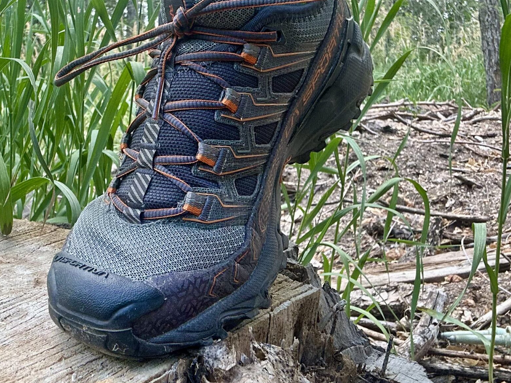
Is the hiking shoe at [210, 157] farther from the camera than the split wood fragment at [425, 326], or is it the other way around?
Options: the split wood fragment | the hiking shoe
Answer: the split wood fragment
Is the shoe outsole at [274, 245] farther from the camera than the black rubber toe cap at [98, 295], or is it the other way around?
Options: the black rubber toe cap | the shoe outsole
Answer: the shoe outsole
Distance of the spot at pixel [195, 128] from the lens?
Options: 48.1 in | 94.1 in | 24.6 in
Answer: 24.6 in
How far is the spot at pixel [227, 54] from me, looking through this camera?
Options: 6.1 in | 49.3 in | 24.6 in | 12.3 in
Answer: 24.6 in
